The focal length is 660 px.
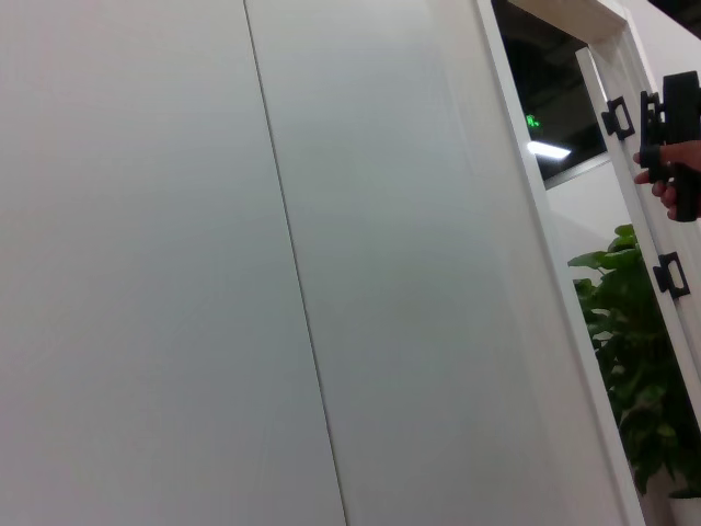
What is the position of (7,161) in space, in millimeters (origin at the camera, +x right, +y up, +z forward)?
(-304, 89, 580)

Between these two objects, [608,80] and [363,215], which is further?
[608,80]

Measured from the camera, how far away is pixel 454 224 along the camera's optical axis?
3.450 feet

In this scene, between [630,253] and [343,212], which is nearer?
[343,212]

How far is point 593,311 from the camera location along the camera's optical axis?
3.30 m

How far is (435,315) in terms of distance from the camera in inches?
37.33

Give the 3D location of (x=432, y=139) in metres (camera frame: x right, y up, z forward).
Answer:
(0.120, 0.203, 1.080)

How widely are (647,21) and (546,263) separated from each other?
1.55m

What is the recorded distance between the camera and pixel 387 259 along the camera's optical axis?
0.91 meters

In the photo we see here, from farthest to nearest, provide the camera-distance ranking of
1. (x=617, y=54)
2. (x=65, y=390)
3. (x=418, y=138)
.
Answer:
1. (x=617, y=54)
2. (x=418, y=138)
3. (x=65, y=390)

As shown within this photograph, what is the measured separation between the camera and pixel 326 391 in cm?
75.9

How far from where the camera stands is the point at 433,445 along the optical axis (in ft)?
2.83

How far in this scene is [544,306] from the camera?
1.19 m

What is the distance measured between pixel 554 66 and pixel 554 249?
454.5cm

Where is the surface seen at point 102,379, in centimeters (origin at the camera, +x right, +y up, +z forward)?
(-22.2, -10.0, 58.1)

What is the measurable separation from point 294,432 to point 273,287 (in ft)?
0.52

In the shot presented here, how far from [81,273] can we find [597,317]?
10.032 feet

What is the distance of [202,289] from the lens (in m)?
0.68

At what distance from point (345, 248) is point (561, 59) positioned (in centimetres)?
503.2

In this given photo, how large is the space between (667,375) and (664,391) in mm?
78

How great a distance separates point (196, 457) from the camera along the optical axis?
0.62m

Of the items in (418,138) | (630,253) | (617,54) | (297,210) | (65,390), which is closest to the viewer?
(65,390)

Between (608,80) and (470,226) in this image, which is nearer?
(470,226)
